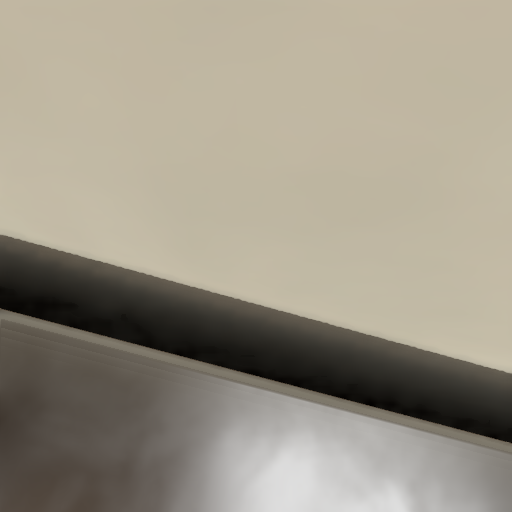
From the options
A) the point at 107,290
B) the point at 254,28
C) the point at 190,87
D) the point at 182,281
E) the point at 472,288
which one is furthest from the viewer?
the point at 107,290

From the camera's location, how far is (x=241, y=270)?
233 mm

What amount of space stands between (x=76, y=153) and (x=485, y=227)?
0.19 m

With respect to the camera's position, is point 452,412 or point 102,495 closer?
point 102,495

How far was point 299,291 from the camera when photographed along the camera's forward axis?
0.24 metres

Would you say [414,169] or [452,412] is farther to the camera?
[452,412]

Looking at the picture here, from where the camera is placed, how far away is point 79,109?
13.0 centimetres

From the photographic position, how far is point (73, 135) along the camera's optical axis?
0.476 ft

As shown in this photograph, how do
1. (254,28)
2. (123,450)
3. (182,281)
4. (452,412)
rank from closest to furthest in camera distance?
(254,28)
(123,450)
(182,281)
(452,412)

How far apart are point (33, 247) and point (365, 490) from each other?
326 millimetres

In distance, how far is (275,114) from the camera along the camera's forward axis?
11.2 centimetres

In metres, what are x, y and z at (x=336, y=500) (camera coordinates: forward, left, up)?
(0.217, -0.053, -0.162)

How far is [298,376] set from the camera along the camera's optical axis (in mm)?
588

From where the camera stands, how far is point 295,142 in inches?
4.73

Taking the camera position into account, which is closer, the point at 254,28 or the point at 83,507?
the point at 254,28

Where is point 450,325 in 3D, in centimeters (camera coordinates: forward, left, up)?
(23.5, -13.9, -5.0)

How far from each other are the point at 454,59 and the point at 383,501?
0.26m

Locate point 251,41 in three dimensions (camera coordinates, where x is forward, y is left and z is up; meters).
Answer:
(0.092, 0.001, 0.060)

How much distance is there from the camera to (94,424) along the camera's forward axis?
21.4cm

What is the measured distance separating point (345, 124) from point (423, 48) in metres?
0.03

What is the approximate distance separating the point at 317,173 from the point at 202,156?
1.91 inches

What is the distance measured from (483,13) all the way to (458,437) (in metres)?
0.28

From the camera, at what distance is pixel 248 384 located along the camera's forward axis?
0.24 m
